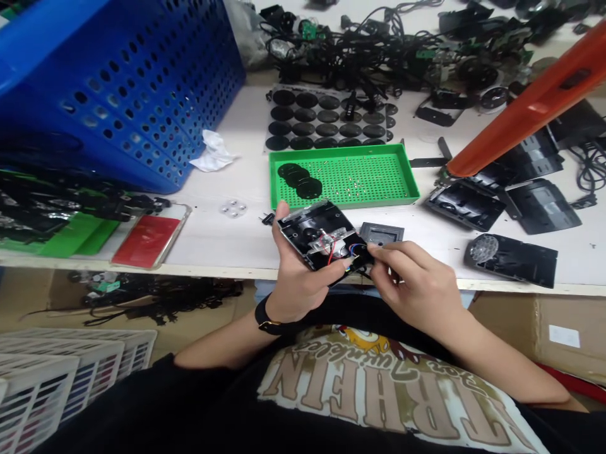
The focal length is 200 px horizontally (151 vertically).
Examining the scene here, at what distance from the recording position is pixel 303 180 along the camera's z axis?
14.81 inches

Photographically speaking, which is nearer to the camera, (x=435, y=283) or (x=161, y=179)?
(x=435, y=283)

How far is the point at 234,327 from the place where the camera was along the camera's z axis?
26.7 centimetres

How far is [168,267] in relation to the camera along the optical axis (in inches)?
14.22

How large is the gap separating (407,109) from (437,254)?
1.359ft

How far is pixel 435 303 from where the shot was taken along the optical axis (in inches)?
6.24

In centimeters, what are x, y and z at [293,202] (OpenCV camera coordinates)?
(-1.3, -5.8, 36.6)

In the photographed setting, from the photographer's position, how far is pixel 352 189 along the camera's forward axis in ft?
1.172

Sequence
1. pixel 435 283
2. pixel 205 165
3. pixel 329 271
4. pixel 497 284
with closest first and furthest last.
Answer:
pixel 435 283
pixel 329 271
pixel 497 284
pixel 205 165

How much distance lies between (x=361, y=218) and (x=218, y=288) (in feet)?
2.340

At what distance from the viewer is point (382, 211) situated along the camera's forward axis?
345mm

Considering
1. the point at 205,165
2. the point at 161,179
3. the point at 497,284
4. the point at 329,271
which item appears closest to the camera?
the point at 329,271

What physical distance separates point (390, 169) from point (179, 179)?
1.251 ft

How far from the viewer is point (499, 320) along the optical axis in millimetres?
415

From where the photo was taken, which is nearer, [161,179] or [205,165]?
[161,179]

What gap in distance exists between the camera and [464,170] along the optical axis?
19.7 centimetres

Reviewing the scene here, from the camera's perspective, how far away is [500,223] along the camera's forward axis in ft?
1.008

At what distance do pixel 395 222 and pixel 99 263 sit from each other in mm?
488

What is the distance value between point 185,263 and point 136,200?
0.466ft

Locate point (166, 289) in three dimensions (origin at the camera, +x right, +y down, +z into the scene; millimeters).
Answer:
(-419, 260, 704)

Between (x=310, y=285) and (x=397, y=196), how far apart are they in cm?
26.8

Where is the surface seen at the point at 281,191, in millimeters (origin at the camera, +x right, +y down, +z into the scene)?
(-36, -85, 376)

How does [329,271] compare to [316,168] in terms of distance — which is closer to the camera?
[329,271]
